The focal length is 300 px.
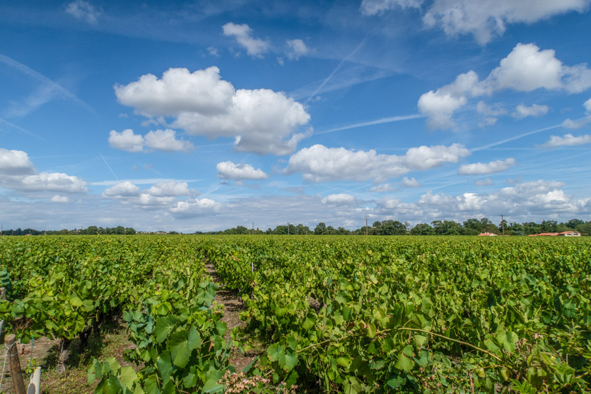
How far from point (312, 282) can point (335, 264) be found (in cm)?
317

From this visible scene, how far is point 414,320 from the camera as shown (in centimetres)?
241

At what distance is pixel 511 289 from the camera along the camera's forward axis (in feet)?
15.9

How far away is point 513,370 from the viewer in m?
2.02

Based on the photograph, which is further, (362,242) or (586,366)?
(362,242)

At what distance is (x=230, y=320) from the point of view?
26.4ft

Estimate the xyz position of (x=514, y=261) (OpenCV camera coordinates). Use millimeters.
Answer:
(7302, 2135, 10102)

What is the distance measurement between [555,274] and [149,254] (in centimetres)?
1385

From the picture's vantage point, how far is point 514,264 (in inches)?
346

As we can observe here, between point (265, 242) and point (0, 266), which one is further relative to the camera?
point (265, 242)

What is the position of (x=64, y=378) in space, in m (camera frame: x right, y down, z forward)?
(-3.71, 2.91, 4.86)

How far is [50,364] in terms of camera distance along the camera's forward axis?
5.41 m

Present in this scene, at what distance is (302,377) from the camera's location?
4.50 metres

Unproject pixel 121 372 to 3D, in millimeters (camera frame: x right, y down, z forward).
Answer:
(-1355, 1370, 2363)

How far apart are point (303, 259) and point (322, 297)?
333 centimetres

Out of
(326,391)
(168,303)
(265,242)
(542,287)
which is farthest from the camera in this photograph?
(265,242)

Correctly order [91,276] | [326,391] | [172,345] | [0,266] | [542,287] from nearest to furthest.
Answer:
[172,345]
[326,391]
[542,287]
[91,276]
[0,266]

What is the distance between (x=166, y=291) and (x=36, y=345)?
539cm

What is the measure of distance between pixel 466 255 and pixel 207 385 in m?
11.1

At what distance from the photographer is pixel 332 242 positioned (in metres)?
19.3

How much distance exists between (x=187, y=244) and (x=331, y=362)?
57.9 ft

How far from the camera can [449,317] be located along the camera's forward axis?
159 inches
